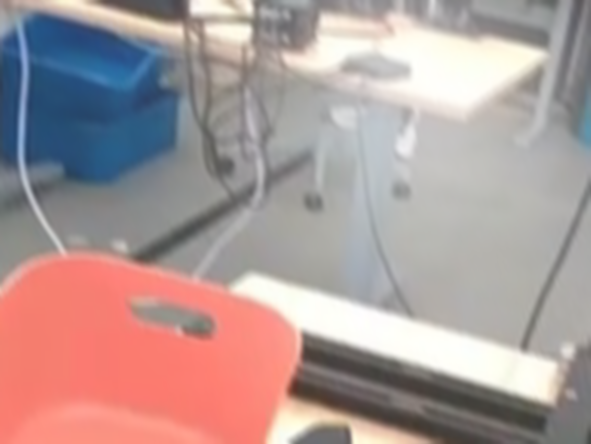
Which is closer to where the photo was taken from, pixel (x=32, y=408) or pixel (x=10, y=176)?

pixel (x=32, y=408)

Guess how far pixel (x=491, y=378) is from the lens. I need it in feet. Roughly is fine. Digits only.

3

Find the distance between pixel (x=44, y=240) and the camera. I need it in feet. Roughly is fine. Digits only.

10

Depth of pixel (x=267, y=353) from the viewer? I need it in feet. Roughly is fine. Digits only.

2

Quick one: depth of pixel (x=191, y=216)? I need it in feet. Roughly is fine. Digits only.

11

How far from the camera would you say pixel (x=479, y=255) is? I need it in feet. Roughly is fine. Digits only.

11

